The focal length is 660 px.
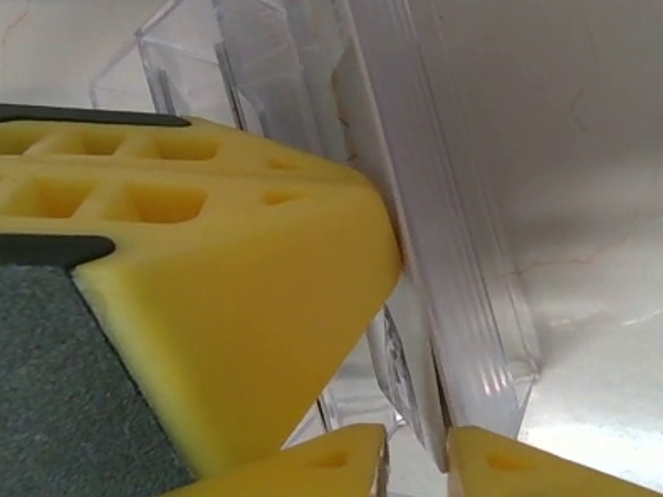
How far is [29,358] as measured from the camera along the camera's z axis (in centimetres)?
7.0

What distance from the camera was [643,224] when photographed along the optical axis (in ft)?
0.42

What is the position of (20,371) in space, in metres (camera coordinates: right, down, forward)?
(-0.031, 0.012, 0.071)

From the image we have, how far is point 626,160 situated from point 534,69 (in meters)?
0.03

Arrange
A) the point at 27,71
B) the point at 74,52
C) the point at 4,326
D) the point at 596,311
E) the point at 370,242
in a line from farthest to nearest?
the point at 27,71, the point at 74,52, the point at 596,311, the point at 370,242, the point at 4,326

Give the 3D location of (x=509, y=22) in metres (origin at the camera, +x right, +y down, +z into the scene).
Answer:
(0.040, -0.050, 0.141)

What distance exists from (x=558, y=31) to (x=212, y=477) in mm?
109

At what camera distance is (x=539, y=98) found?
0.459 feet

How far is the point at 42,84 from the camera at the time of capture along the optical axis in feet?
1.13

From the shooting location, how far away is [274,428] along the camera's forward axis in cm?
8.3

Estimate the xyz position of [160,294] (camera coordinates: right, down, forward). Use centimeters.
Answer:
(-1.7, 0.5, 6.9)

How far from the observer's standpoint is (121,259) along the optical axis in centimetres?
6.8

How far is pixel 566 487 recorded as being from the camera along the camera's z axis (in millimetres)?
71

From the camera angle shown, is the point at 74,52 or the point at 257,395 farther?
the point at 74,52

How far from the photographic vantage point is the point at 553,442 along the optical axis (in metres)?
0.16

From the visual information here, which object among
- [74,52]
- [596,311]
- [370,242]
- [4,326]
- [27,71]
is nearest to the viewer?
[4,326]

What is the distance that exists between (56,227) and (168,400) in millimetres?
22

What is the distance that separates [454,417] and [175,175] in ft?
0.18

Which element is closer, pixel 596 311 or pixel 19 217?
pixel 19 217

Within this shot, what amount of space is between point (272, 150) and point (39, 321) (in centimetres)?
4.1

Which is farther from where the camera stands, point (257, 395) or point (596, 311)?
point (596, 311)

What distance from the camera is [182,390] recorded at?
0.241 feet
